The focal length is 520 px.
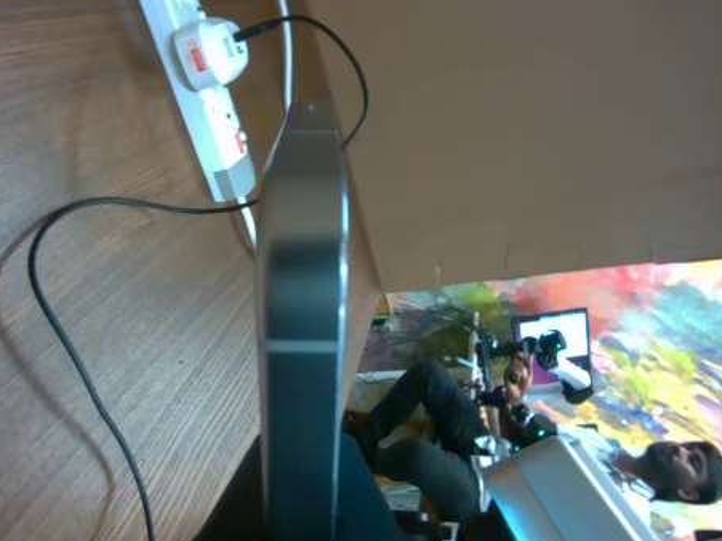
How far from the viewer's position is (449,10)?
0.717 m

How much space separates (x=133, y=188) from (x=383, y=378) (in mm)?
2034

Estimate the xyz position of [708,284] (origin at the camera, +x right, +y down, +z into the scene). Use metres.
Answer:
(1.427, 0.058, 2.296)

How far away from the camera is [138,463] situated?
13.43 inches

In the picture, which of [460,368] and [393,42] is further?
[460,368]

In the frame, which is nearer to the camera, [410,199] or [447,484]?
[410,199]

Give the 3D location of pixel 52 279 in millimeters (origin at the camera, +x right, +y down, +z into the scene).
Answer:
(-183, 5, 288)

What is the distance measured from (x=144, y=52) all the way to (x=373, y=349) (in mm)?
2156

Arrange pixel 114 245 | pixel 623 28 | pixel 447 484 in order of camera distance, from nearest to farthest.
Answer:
pixel 114 245
pixel 623 28
pixel 447 484

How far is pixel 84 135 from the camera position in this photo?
1.065 ft

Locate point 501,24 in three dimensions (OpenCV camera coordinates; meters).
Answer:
(0.186, -0.329, 0.719)

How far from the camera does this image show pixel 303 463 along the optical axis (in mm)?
60

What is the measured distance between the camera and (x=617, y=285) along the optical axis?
7.840 feet

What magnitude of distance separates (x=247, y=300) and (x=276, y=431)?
45.9 cm

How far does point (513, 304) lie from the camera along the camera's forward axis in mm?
2515

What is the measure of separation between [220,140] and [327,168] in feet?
1.353

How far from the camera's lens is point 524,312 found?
98.97 inches

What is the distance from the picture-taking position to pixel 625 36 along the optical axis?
70.8cm

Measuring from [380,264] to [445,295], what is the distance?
163.2 cm

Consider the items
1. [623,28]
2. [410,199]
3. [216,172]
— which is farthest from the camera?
[410,199]

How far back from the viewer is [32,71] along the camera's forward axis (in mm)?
290

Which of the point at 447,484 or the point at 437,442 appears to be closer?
the point at 447,484

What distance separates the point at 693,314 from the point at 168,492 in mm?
2507
